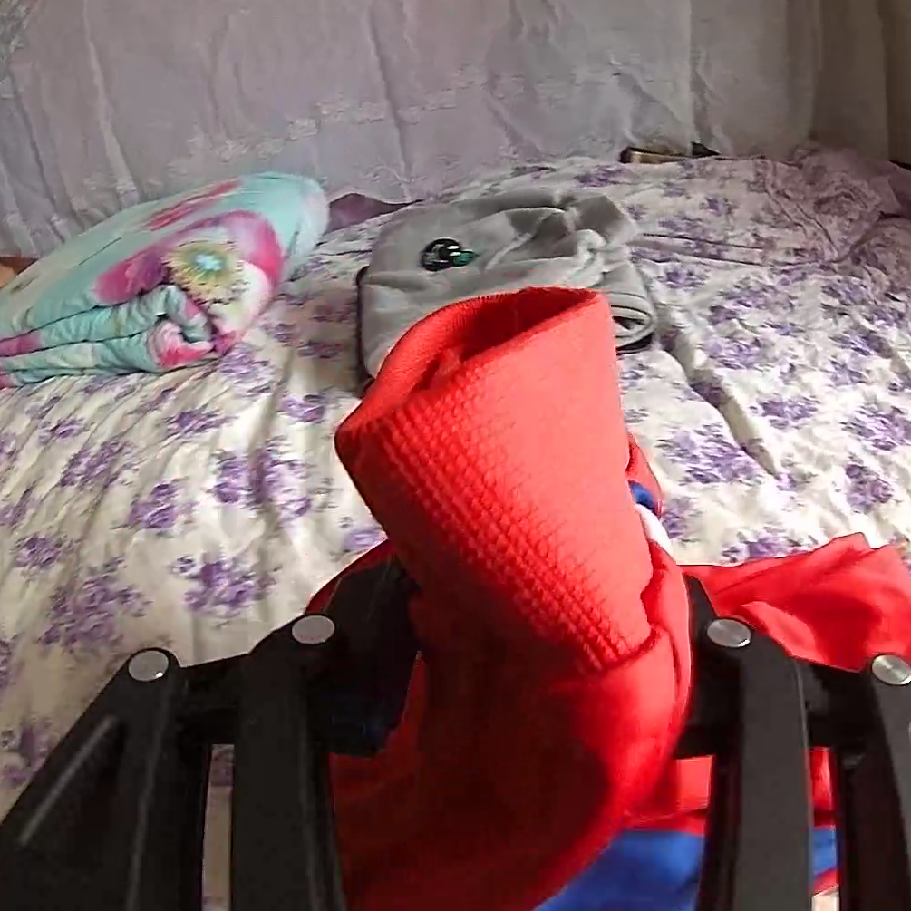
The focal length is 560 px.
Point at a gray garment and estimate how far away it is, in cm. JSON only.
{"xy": [531, 235], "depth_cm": 49.0}
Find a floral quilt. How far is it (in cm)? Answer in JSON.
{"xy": [68, 525], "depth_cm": 28.5}
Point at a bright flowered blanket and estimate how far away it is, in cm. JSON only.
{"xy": [159, 287], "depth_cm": 45.7}
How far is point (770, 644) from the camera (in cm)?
7.3
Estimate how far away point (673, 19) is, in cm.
69.8
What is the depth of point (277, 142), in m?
0.768
